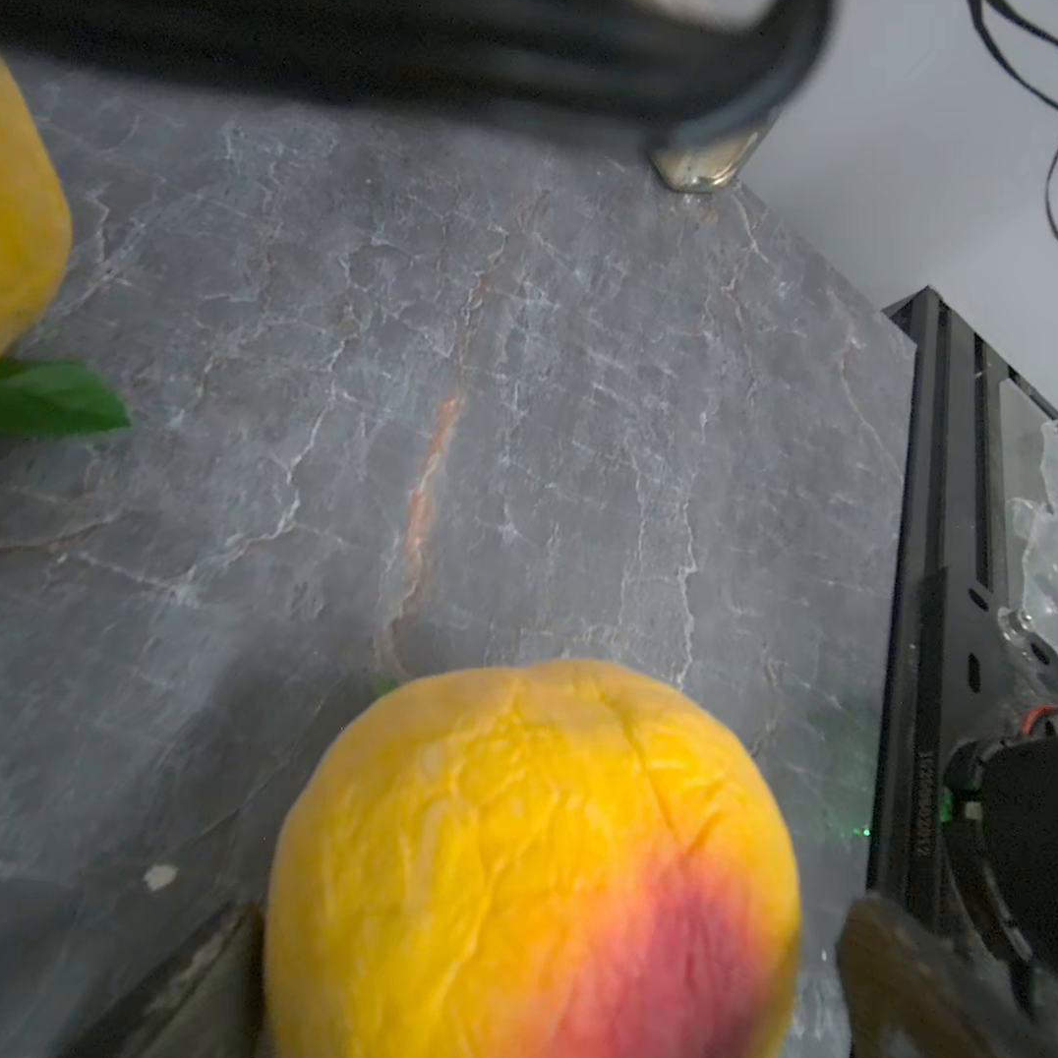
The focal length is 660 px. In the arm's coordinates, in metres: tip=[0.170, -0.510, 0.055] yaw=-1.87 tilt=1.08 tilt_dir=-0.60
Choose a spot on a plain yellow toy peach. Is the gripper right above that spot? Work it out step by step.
Plain yellow toy peach: pixel (534, 948)
Where the gripper would land: (551, 926)
Gap right in the picture ≈ -0.014 m
Gap up in the picture ≈ -0.003 m
Picture right, in the arm's axes = (cos(yaw), sin(yaw)) = (cos(-1.87), sin(-1.87)) = (-0.295, -0.956)
Picture up, in the arm's axes = (-sin(yaw), cos(yaw)) = (0.956, -0.295)
Move = gap right * picture right + gap up * picture up = -0.014 * (-0.295, -0.956) + (-0.003) * (0.956, -0.295) = (0.001, 0.014) m
Target = tip + move = (0.170, -0.510) + (0.001, 0.014) = (0.171, -0.496) m
Length of the move = sqrt(0.001^2 + 0.014^2) = 0.014 m
Lined up (within 0.02 m)? 0.014 < 0.02, so yes
